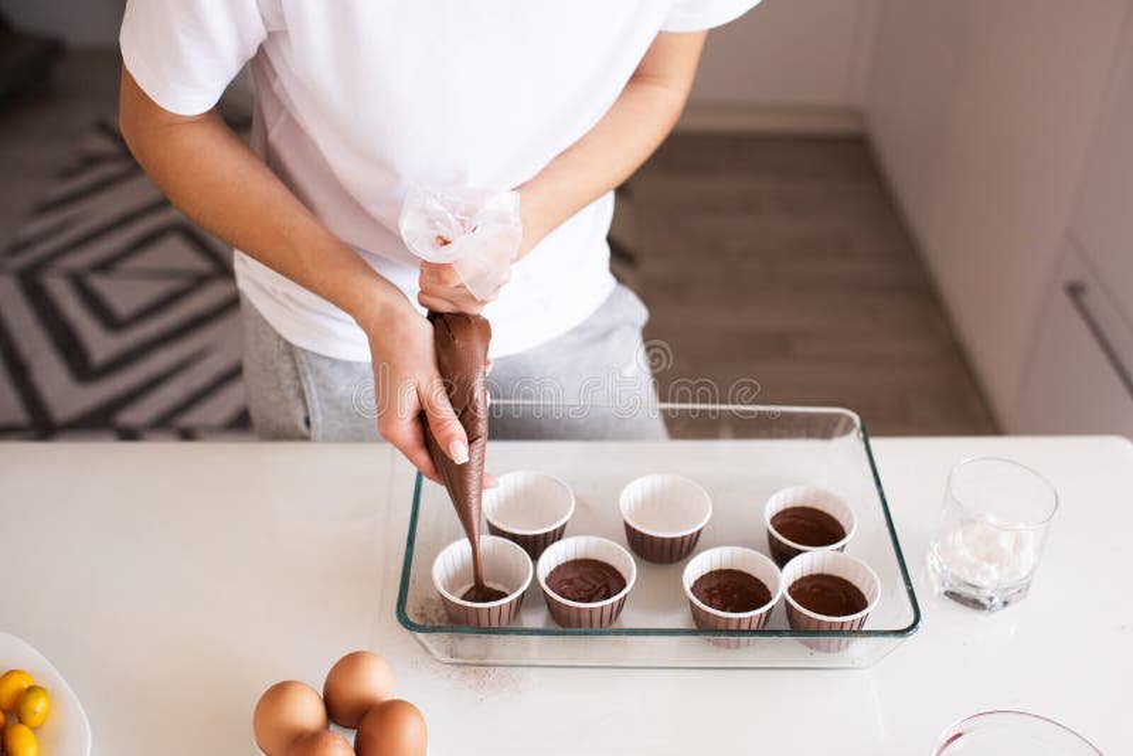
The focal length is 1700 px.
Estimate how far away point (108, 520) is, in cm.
111.2
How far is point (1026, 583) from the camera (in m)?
1.04
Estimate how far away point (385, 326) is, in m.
1.06
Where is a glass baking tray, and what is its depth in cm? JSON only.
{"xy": [656, 596], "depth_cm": 104.9}
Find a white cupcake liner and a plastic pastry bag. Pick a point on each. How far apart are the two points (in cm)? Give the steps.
White cupcake liner: pixel (742, 565), depth ≈ 104.7 cm
Plastic pastry bag: pixel (465, 232), depth ≈ 104.2 cm
Gap across the image ≈ 26.7 cm
Depth gap = 104.7 - 104.2 = 0.5 cm
Total distance = √(gap across the image² + depth gap²) = √(26.7² + 0.5²) = 26.7 cm
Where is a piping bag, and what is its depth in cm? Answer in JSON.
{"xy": [460, 334], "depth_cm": 104.3}
